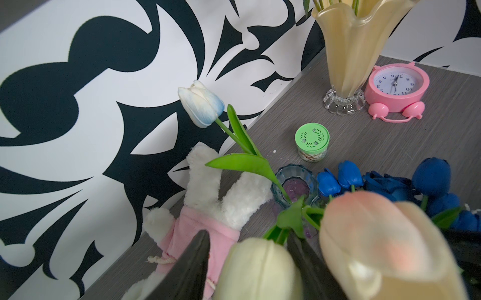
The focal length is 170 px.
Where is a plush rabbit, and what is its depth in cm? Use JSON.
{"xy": [223, 217], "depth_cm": 30.4}
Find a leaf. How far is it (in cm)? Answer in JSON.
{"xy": [238, 127], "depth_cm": 22.0}
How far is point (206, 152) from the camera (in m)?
0.325
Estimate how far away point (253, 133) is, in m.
0.469
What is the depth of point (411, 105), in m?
0.349
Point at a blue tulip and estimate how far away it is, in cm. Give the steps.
Pixel: (431, 177)
Opposite edges: (428, 195), (436, 157)
Apparent span = √((436 − 428)² + (195 − 157)²) = 39 px
True span ≈ 4.5 cm
Distance = focal length × true span ÷ apparent span = 170 × 4.5 ÷ 39 = 19.6 cm
